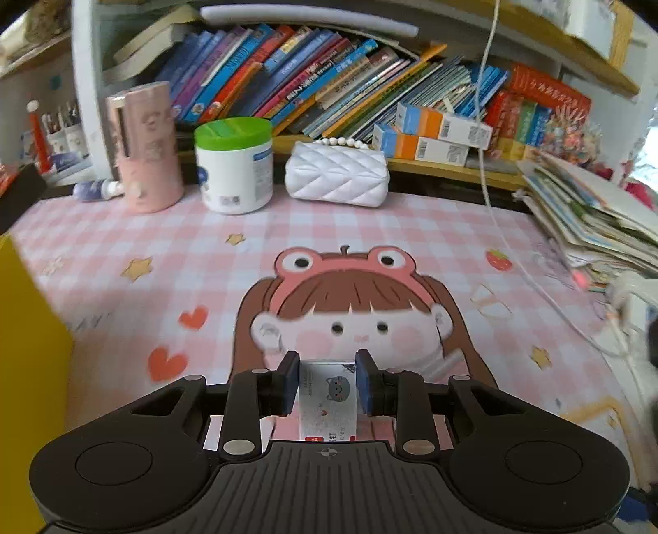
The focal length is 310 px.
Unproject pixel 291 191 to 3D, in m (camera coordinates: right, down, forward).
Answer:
(-0.049, -0.115, 0.370)

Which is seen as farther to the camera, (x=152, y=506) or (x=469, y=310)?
(x=469, y=310)

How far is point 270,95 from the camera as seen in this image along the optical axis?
41.0 cm

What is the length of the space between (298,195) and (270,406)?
0.32m

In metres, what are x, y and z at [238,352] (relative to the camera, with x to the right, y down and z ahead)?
(-0.071, 0.053, 0.225)

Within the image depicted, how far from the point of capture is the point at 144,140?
28.7 cm

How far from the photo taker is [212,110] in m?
0.42

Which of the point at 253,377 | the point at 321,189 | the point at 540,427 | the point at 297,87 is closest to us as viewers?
the point at 540,427

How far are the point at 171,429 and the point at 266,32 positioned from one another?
0.50m

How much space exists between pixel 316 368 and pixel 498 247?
1.101 feet

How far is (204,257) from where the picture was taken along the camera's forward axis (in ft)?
0.98

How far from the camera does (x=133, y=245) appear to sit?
0.30 metres

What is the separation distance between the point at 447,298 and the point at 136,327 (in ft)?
0.95

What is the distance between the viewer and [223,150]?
0.30m

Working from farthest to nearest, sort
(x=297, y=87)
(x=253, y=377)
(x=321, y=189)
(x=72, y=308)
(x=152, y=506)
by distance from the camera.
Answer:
(x=297, y=87), (x=321, y=189), (x=72, y=308), (x=253, y=377), (x=152, y=506)

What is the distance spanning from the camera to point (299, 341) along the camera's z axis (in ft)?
0.78

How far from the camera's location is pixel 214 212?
1.179 ft

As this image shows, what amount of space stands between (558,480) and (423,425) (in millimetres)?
37

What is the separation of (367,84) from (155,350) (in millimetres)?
457

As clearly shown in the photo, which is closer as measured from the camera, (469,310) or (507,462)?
(507,462)

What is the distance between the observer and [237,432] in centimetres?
6.5

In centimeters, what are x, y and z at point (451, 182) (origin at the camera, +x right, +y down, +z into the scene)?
(20.0, -16.7, 46.3)
